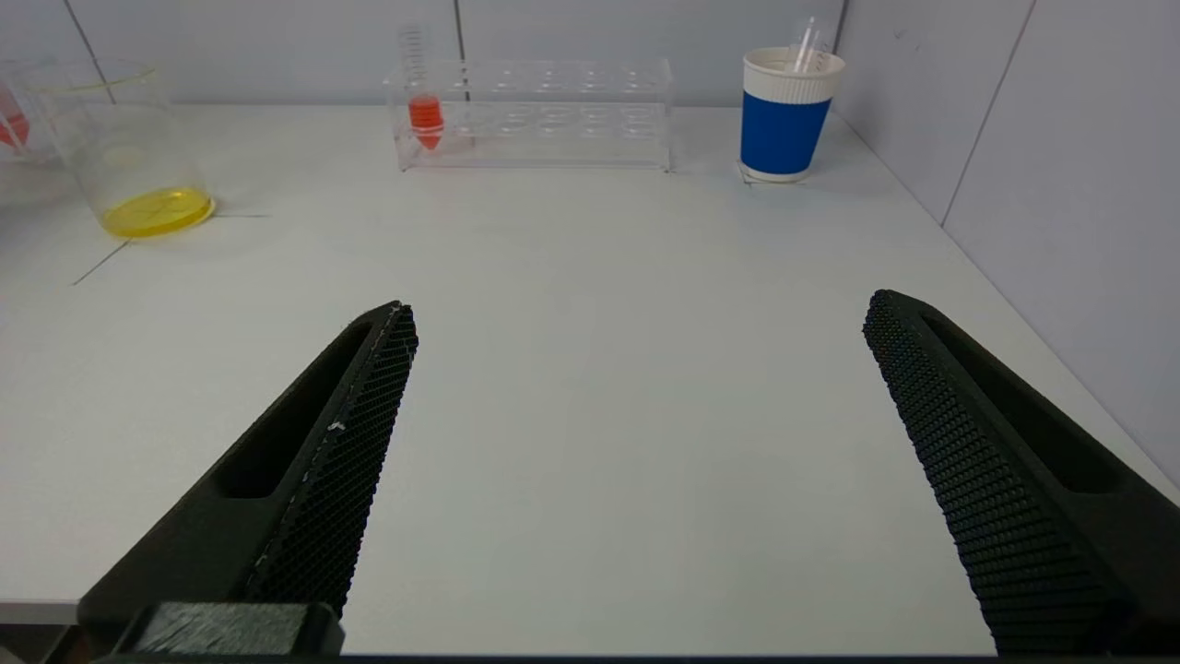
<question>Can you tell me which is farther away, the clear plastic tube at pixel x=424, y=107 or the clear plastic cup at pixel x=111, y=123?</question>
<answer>clear plastic tube</answer>
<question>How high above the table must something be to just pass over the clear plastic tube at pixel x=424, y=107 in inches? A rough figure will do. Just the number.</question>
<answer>3</answer>
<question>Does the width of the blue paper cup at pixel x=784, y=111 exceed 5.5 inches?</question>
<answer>no</answer>
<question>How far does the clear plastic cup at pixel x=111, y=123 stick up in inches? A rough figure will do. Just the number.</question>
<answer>4</answer>
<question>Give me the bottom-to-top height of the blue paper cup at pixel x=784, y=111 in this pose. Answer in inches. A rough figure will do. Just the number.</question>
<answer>4</answer>
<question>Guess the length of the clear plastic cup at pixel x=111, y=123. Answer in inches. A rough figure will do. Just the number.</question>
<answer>5</answer>
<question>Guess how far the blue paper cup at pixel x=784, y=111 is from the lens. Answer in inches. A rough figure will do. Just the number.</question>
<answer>18</answer>
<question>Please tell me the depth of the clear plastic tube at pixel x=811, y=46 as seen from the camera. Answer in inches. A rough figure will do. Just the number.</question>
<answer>25</answer>
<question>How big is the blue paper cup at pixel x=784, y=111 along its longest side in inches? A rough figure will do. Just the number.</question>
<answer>4</answer>
